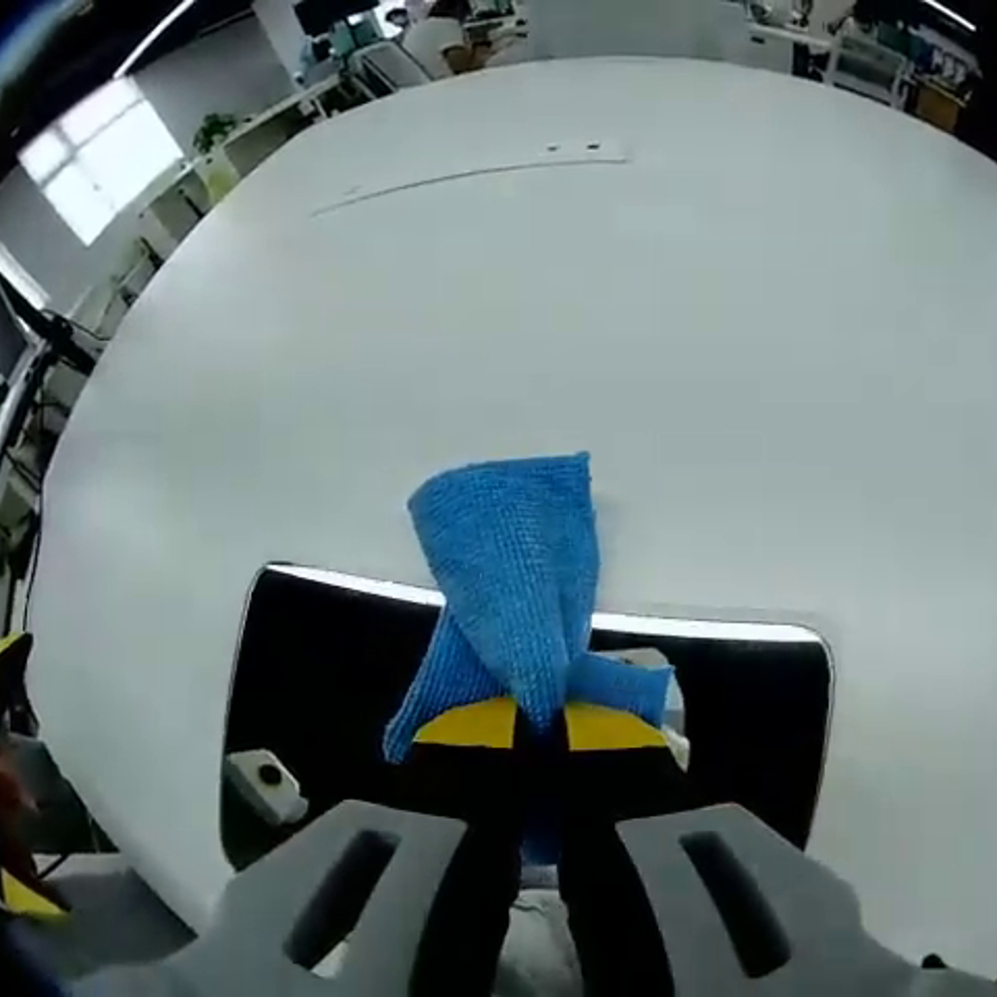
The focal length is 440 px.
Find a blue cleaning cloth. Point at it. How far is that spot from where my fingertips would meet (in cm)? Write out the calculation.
Where the fingertips would meet: pixel (551, 684), depth ≈ 12.8 cm
Blue cleaning cloth: pixel (503, 528), depth ≈ 11.2 cm
Ahead = object depth − fingertip depth = 11.2 − 12.8 = -1.6 cm
Right of the fingertips ≈ -1.4 cm
Down from the fingertips ≈ -5.0 cm
Distance = √(ahead² + right² + down²) = √((-1.6)² + (-1.4)² + (-5.0)²) = 5.4 cm
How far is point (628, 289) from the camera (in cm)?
19.0
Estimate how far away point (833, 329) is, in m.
0.160
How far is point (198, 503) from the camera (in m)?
0.200
